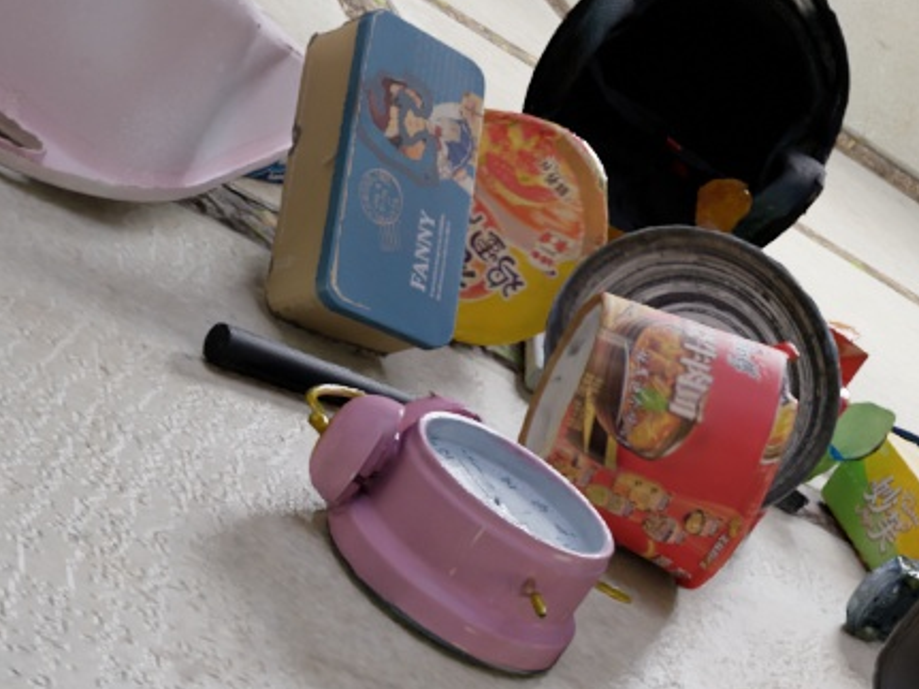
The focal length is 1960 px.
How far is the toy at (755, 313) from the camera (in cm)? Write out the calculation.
Opposite edges: (593, 253), (835, 466)
True size ≈ 22.0 cm
Apparent size = √((835 − 593)² + (466 − 253)²) = 322 px
Distance = focal length × true size / apparent size = 1960 × 22.0 / 322 = 133.9 cm
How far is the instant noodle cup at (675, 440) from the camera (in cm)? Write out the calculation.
Opposite edges: (534, 389), (774, 477)
True size ≈ 13.2 cm
Apparent size = √((774 − 534)² + (477 − 389)²) = 256 px
Distance = focal length × true size / apparent size = 1960 × 13.2 / 256 = 101.1 cm
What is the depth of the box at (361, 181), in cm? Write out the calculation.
Opposite edges: (407, 21), (350, 344)
True size ≈ 17.0 cm
Apparent size = √((407 − 350)² + (344 − 21)²) = 328 px
Distance = focal length × true size / apparent size = 1960 × 17.0 / 328 = 101.6 cm
